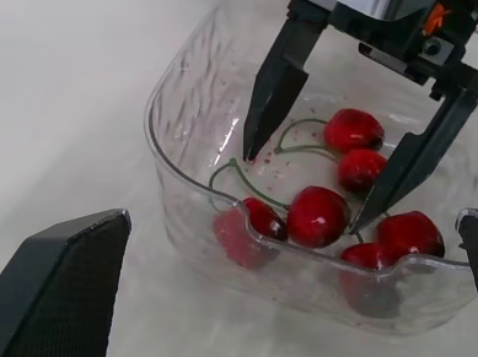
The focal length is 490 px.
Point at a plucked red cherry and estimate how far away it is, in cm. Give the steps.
Location: (317, 220)
Opposite edges: (288, 217), (349, 217)
Size in the image = 349 - 288 = 61 px
True size: about 2.9 cm
Distance = focal length * true size / size in the image = 490 * 2.9 / 61 = 23.3 cm
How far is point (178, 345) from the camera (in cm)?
19.4
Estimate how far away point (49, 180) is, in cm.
23.4
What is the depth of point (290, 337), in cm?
20.1
